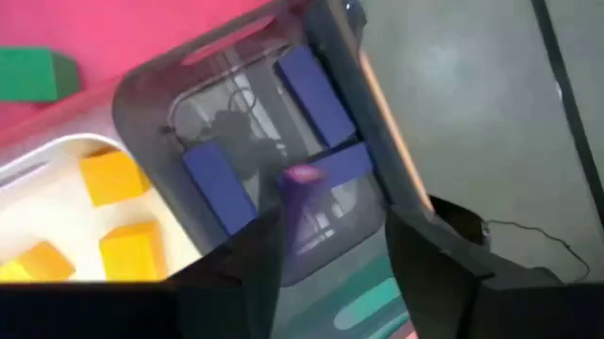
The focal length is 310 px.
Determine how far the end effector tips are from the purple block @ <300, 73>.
14.0 centimeters
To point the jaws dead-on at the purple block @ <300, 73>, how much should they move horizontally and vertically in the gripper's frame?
left 1.1 centimeters / up 4.2 centimeters
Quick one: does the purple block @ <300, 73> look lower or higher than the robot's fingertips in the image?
higher
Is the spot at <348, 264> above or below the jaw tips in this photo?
below
